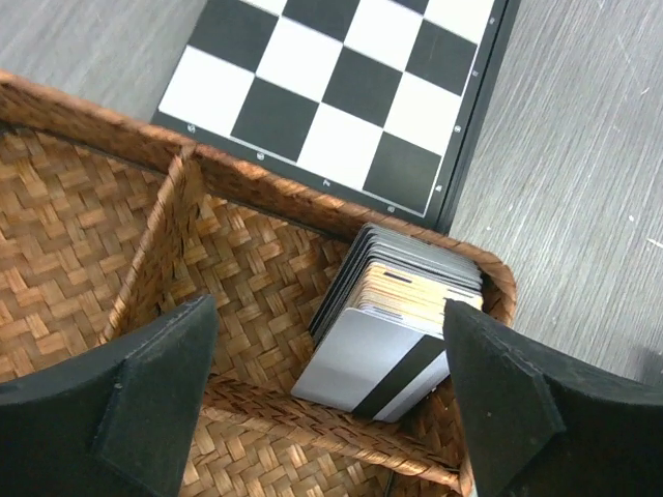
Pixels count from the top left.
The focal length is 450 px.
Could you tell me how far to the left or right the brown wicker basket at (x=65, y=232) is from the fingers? 13.6 cm left.
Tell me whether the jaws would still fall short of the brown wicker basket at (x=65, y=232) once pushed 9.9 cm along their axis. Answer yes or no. No.
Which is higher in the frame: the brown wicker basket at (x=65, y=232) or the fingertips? The brown wicker basket at (x=65, y=232).
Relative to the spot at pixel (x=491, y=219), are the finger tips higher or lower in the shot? Lower.
